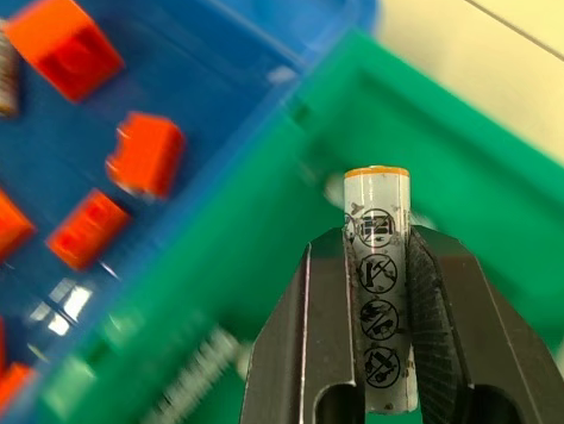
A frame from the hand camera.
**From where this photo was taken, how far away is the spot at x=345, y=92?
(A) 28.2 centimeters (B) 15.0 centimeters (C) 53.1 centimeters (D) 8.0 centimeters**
B

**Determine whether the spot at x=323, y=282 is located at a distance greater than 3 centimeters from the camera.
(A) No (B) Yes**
B

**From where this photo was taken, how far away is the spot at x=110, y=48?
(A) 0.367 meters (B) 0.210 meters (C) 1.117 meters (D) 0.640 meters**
B

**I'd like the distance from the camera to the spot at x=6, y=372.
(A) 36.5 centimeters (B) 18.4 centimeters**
B

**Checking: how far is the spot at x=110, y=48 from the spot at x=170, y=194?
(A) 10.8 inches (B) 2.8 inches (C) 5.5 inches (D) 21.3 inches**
B

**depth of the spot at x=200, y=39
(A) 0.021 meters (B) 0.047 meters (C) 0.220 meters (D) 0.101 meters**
C

